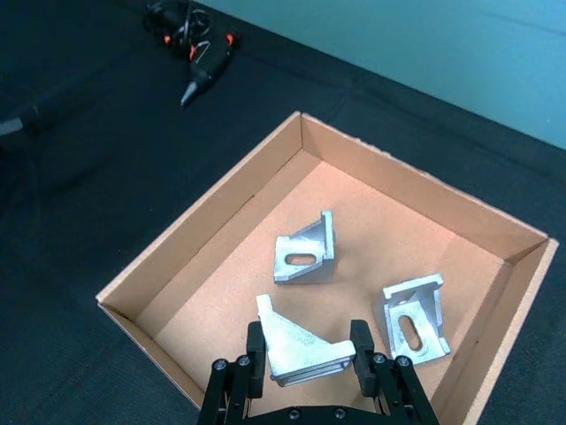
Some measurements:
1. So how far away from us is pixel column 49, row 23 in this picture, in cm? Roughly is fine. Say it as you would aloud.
Forty-five centimetres.
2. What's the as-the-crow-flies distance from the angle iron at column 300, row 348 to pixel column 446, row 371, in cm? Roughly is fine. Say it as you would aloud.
Twelve centimetres.
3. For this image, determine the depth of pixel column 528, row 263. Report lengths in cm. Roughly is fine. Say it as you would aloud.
Twenty-two centimetres.
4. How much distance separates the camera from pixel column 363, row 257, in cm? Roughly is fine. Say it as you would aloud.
Twenty-five centimetres.
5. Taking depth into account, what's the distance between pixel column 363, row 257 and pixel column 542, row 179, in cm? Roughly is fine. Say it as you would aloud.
Seventeen centimetres.
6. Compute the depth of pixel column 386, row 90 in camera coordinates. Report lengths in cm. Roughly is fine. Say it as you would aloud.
Thirty-four centimetres.
